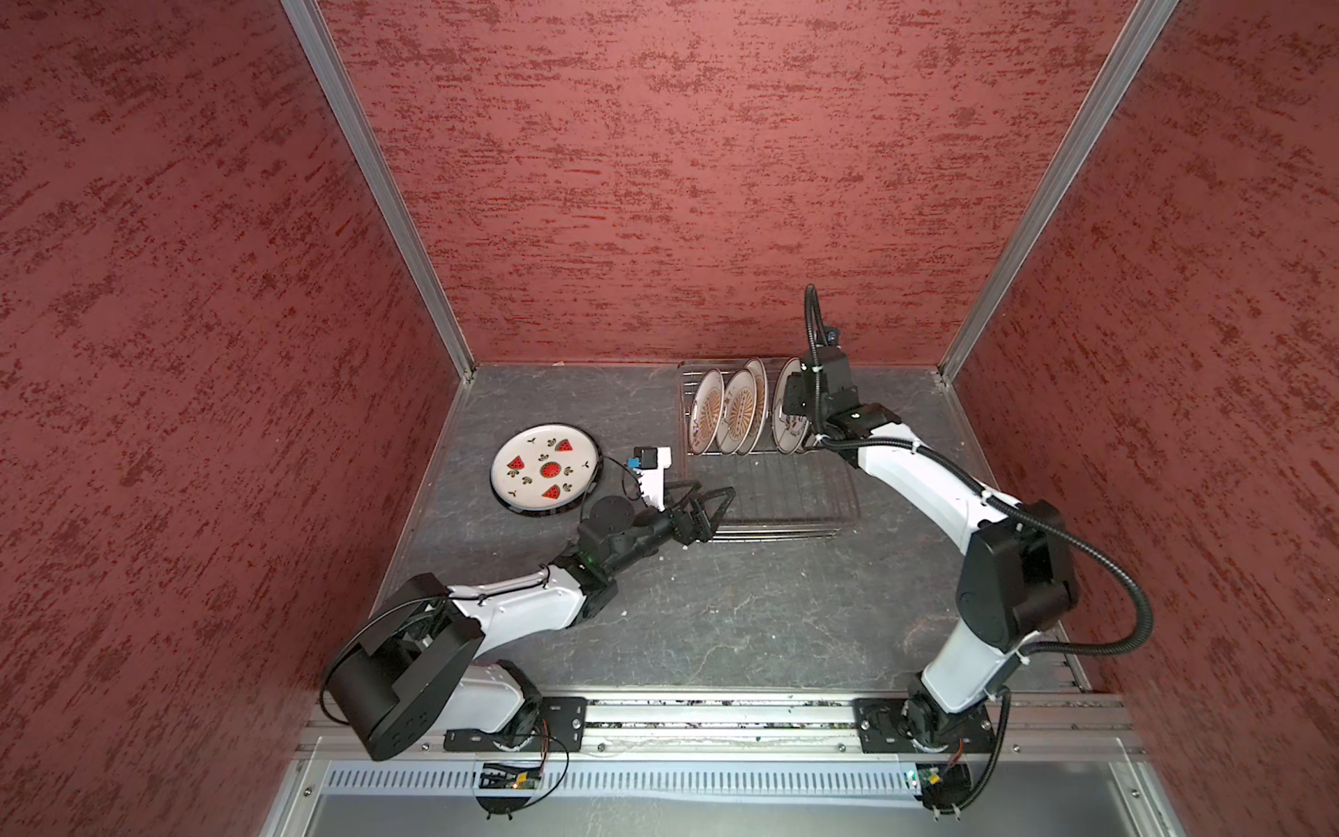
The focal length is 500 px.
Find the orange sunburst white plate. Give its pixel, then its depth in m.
(705, 416), 1.093 m
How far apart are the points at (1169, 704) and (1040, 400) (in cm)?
51.3
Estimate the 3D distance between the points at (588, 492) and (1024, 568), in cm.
72.4
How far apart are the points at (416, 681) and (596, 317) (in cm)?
86.9
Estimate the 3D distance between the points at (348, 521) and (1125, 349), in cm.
128.2
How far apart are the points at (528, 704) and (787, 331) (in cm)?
90.3
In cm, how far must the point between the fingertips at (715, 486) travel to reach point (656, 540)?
13.4
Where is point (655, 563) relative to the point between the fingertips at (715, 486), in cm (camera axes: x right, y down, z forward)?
-10.2, 16.0, 13.2
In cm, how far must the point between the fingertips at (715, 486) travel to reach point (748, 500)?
24.2
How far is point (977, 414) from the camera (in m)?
1.181
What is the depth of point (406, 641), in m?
0.492
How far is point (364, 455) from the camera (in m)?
0.880
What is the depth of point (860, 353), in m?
1.263
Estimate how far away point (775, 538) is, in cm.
94.2
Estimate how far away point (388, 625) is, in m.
0.466
